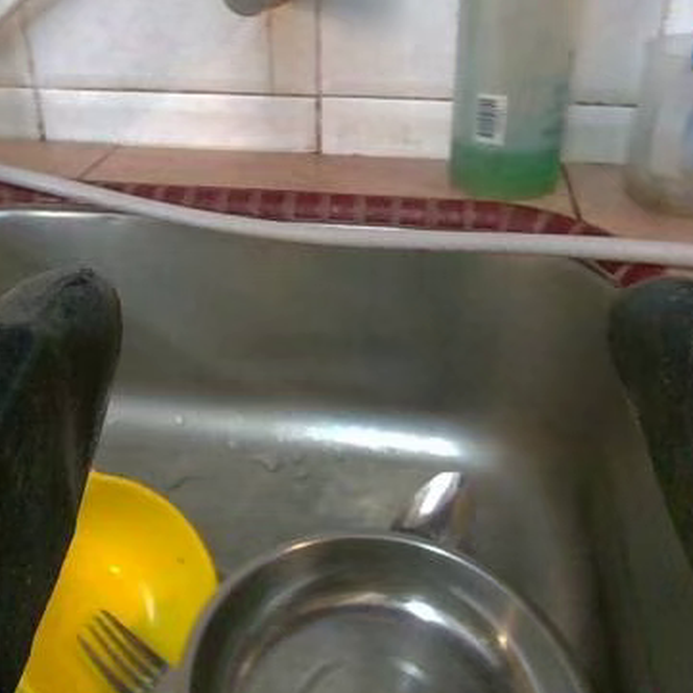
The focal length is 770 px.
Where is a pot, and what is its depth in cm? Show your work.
Pixel: (390, 642)
Edge pixels: (202, 621), (548, 621)
Apparent size = 548 - 202 = 346 px
Actual size ~ 15.3 cm
Distance from the camera = focal length * actual size / apparent size = 770 * 15.3 / 346 = 34.0 cm
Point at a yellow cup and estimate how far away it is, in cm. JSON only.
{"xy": [110, 584], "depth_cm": 34.9}
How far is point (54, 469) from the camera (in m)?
0.08
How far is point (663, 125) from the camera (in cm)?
38.3
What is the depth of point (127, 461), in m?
0.46
